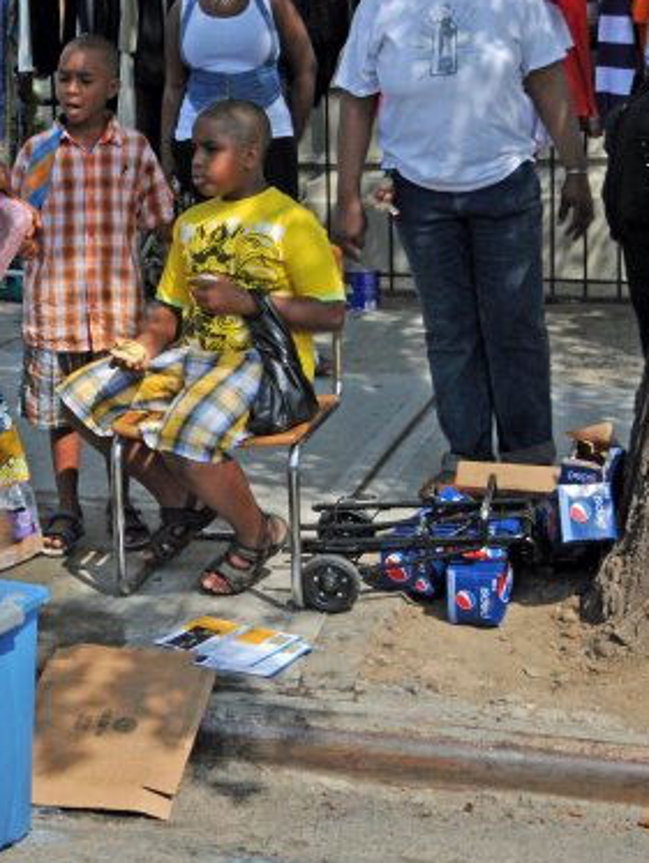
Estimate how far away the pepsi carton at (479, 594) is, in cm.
578.9
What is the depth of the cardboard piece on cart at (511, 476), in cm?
628.1
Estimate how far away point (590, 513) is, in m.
5.750
